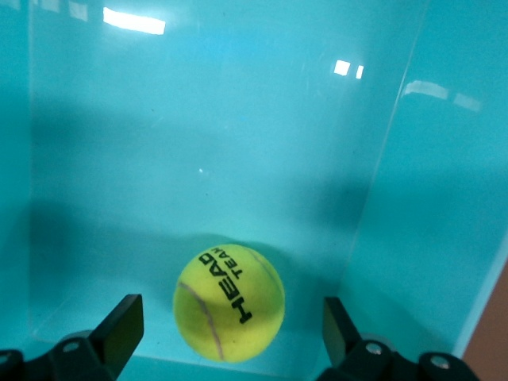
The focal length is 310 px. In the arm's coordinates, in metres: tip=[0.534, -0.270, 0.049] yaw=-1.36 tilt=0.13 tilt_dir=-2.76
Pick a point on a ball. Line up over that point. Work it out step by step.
Ball: pixel (228, 302)
Going straight down, the gripper lands at: (235, 303)
Error right in the image ≈ -0.003 m
Error up in the image ≈ 0.006 m
Image right, in the arm's axes = (cos(yaw), sin(yaw)) = (cos(-1.36), sin(-1.36)) = (0.209, -0.978)
Image up, in the arm's axes = (-sin(yaw), cos(yaw)) = (0.978, 0.209)
Move = error right × image right + error up × image up = -0.003 × (0.209, -0.978) + 0.006 × (0.978, 0.209) = (0.005, 0.004) m
Target = tip + move = (0.534, -0.270) + (0.005, 0.004) = (0.539, -0.266) m
Length of the move = √(0.005² + 0.004²) = 0.006 m
Already lined up (within 0.02 m)? 0.006 < 0.02, so yes
